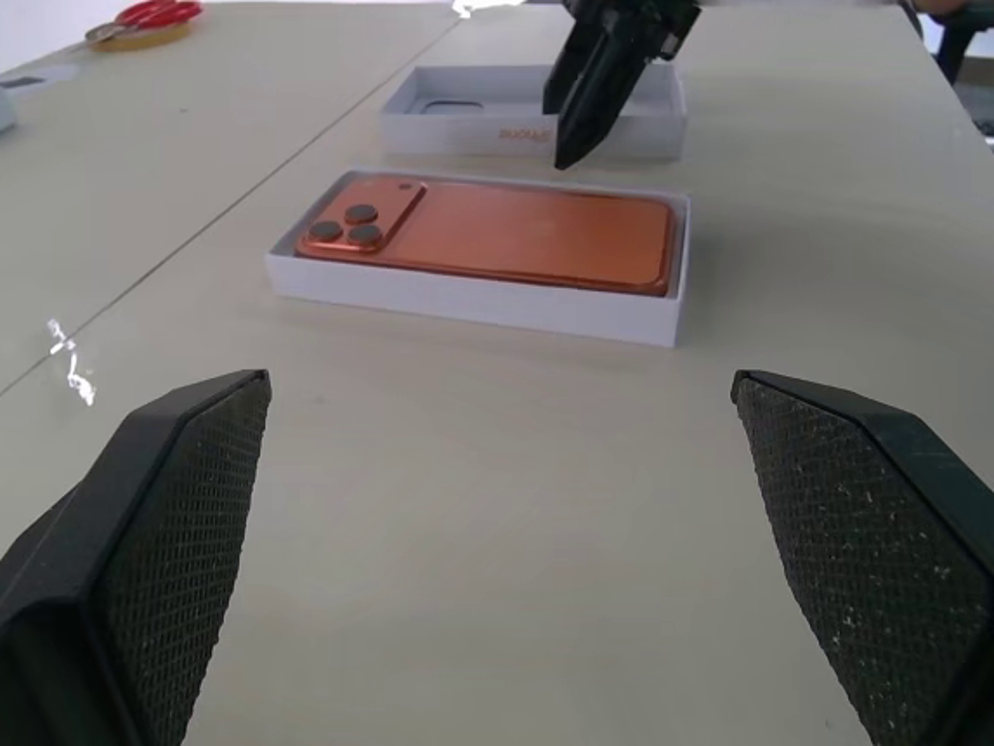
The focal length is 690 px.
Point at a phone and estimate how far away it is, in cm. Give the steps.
Pixel: (476, 229)
Edges: (319, 213), (671, 249)
Size in the image = sqrt((671 - 319)^2 + (249 - 213)^2) = 354 px
True size ≈ 15.8 cm
Depth = focal length * true size / size in the image = 690 * 15.8 / 354 = 30.8 cm
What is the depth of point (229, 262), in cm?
33.6
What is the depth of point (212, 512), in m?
0.079
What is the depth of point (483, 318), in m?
0.277
